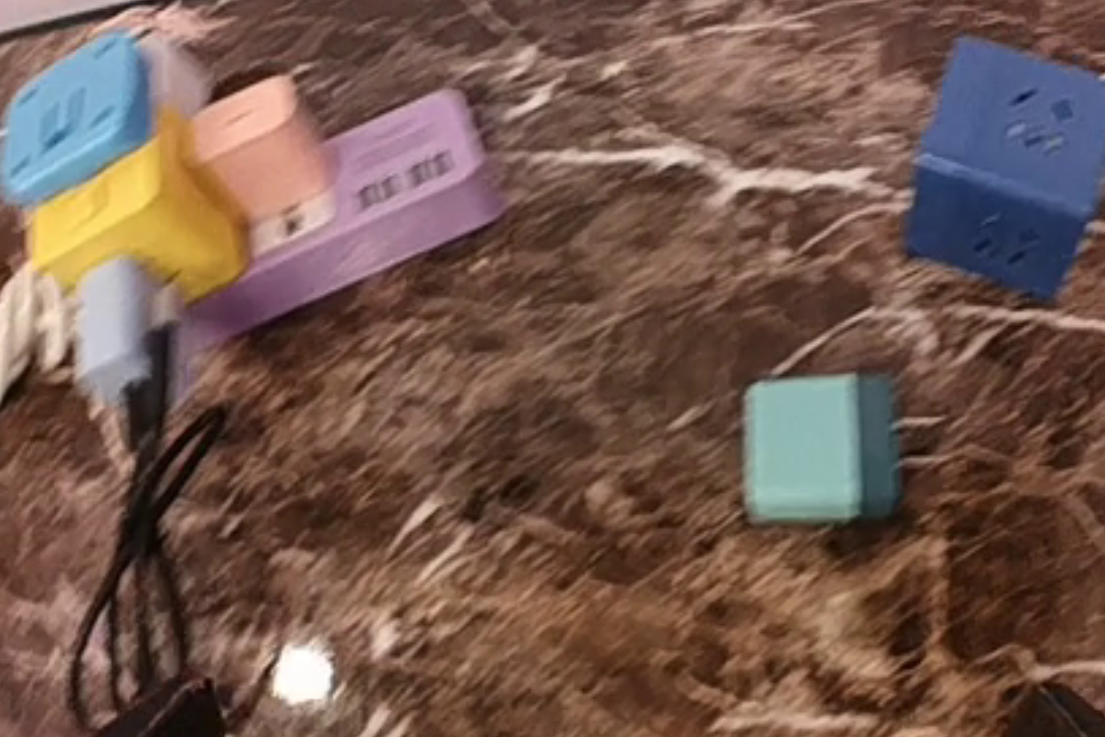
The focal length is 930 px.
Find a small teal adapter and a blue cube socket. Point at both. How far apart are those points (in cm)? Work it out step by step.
Small teal adapter: pixel (816, 448), depth ≈ 27.0 cm
Blue cube socket: pixel (1016, 163), depth ≈ 26.6 cm
Offset in the image plane ≈ 10.7 cm
Depth offset = 27.0 - 26.6 = 0.4 cm
Total distance = √(offset in the image plane² + depth offset²) = √(10.7² + 0.4²) = 10.7 cm
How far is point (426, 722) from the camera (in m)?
0.27
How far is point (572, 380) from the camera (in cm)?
32.4
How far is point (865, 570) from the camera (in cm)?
27.3
